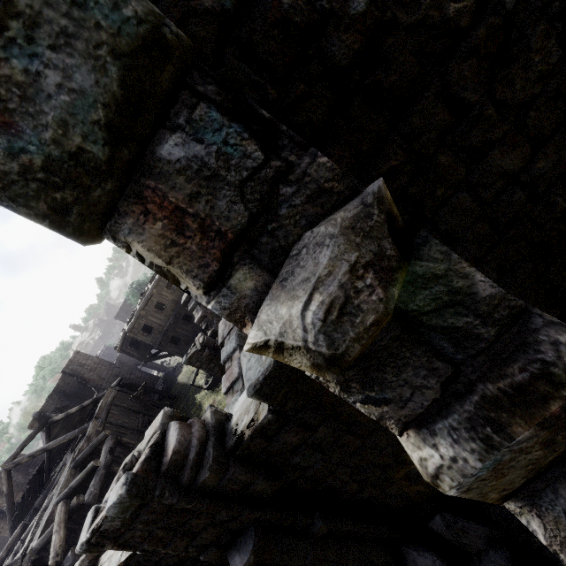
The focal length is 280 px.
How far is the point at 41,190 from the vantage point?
0.97m

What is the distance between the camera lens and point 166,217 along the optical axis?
1.08 meters

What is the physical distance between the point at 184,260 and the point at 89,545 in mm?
4811

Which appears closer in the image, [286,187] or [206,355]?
[286,187]

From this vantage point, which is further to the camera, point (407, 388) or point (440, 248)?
point (407, 388)

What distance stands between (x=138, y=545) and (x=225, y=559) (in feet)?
7.48

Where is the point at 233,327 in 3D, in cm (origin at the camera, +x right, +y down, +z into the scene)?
(-158, 141, 895)

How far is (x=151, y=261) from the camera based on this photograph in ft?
3.72

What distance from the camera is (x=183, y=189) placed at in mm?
1055

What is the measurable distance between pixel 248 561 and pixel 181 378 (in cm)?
3085

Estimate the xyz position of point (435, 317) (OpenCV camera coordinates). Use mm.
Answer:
(589, 131, 1092)

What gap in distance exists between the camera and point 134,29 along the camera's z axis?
855mm

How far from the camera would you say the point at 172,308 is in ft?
89.4

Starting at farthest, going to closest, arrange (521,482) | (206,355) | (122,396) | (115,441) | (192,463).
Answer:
1. (122,396)
2. (115,441)
3. (206,355)
4. (192,463)
5. (521,482)

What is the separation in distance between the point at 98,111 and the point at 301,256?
811 mm

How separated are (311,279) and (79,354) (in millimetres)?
40740

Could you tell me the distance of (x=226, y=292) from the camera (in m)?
1.14

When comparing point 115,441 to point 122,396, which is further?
point 122,396

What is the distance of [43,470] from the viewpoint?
23.3m

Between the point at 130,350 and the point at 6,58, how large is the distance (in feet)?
104

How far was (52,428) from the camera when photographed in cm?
2339

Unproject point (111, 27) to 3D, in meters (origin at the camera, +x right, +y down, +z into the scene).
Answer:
(-0.51, -0.76, 0.84)

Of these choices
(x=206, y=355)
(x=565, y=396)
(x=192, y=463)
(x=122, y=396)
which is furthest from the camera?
(x=122, y=396)
